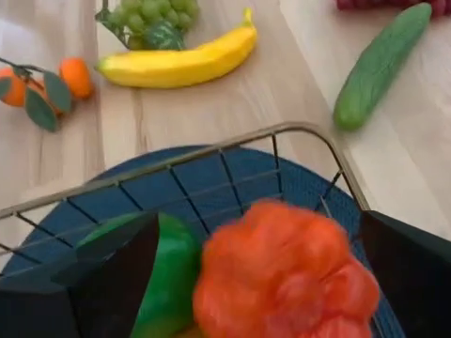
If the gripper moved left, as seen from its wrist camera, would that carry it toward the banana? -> yes
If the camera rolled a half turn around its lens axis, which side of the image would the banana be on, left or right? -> right
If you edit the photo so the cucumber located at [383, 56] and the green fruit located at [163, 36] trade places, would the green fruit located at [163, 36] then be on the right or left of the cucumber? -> right
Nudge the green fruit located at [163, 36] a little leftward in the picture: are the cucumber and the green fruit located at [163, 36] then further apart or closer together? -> further apart
